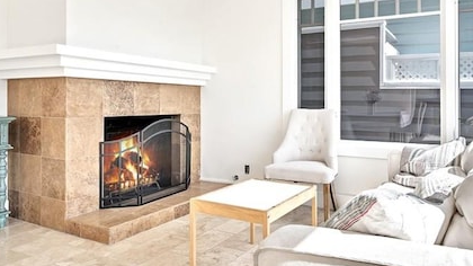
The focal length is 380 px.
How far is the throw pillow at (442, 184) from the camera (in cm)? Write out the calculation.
Opposite edges: (414, 188), (464, 177)
True size ≈ 31.9 cm
Apparent size = sqrt((464 - 414)^2 + (188 - 177)^2) = 51 px
Depth = focal length * true size / apparent size = 380 * 31.9 / 51 = 237.7 cm
